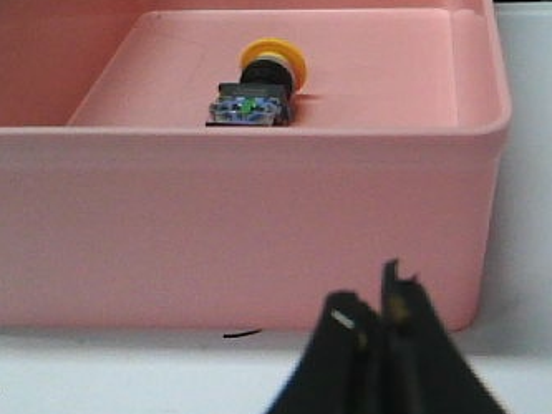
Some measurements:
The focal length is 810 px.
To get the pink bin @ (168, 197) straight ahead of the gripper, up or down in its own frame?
Shift down.
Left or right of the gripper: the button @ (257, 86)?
The answer is left.
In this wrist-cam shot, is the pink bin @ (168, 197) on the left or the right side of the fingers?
Left, judging by the image.
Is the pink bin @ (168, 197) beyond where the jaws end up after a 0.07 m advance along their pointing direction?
Yes
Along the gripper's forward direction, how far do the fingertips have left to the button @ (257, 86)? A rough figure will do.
Roughly 30 cm.
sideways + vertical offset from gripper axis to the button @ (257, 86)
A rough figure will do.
Move 6 cm to the left and 6 cm down.
